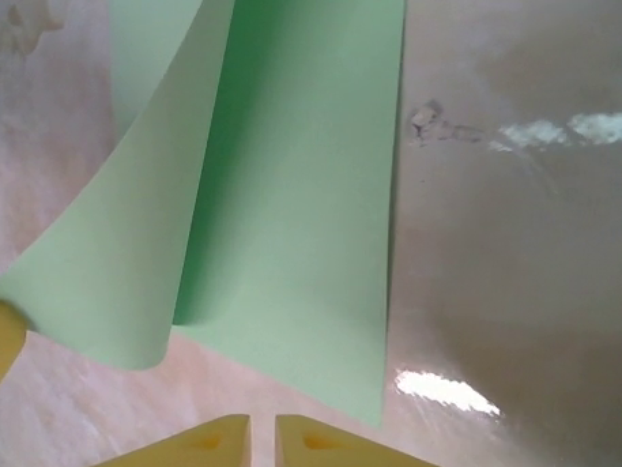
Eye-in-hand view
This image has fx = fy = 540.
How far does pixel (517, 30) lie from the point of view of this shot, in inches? Approx. 3.3 in.
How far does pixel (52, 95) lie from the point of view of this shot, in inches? Approx. 7.2 in.
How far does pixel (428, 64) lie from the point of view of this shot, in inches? Approx. 3.6 in.
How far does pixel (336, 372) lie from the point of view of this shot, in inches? Approx. 4.7 in.
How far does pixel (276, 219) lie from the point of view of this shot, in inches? Approx. 4.8 in.
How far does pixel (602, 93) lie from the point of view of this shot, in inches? Approx. 3.1 in.
